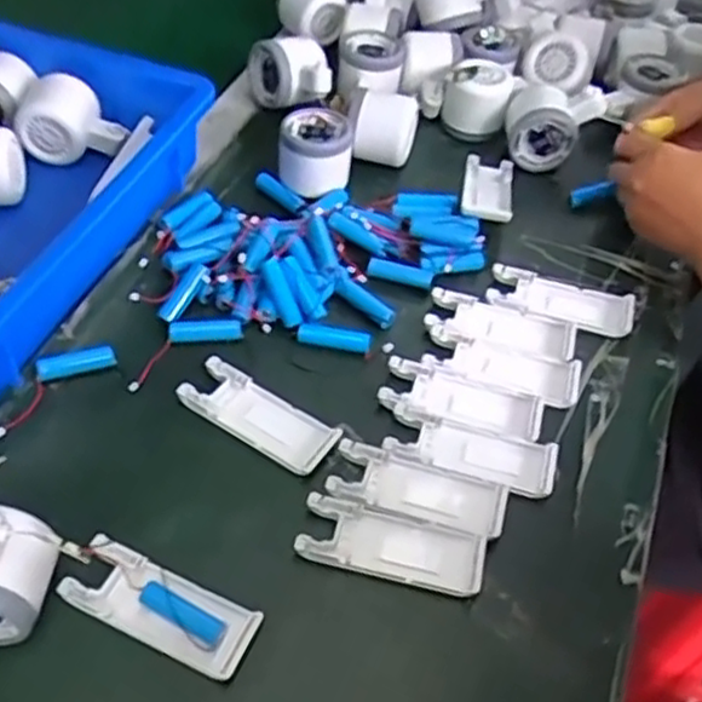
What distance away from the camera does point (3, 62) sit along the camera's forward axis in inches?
26.77

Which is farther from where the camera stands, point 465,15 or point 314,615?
point 465,15

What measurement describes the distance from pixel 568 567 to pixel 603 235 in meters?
0.314

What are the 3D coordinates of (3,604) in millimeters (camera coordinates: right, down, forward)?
(-169, 123, 379)

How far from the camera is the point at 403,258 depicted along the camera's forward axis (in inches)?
24.87

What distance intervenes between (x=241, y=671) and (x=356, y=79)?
0.554m

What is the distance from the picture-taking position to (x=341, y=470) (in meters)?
0.503

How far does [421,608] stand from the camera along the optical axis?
44.3 cm

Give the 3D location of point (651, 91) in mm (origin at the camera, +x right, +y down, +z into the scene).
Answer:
(279, -241, 772)

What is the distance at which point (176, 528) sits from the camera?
17.96 inches

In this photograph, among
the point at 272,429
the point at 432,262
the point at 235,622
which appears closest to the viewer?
the point at 235,622

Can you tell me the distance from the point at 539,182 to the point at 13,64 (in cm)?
46.7

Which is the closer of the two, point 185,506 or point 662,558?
point 185,506

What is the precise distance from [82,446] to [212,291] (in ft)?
0.500

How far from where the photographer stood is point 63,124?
2.138 feet

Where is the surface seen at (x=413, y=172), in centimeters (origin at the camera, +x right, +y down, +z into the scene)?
(5.6, -16.1, 73.8)

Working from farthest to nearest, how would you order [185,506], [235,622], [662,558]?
[662,558] → [185,506] → [235,622]

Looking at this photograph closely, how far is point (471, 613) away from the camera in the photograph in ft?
1.455

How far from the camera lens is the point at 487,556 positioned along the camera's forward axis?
0.464 meters

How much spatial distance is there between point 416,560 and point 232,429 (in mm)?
143

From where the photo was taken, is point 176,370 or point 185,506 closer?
point 185,506

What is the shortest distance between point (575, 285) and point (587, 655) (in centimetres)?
30.3

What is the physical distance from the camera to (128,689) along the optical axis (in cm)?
40.0
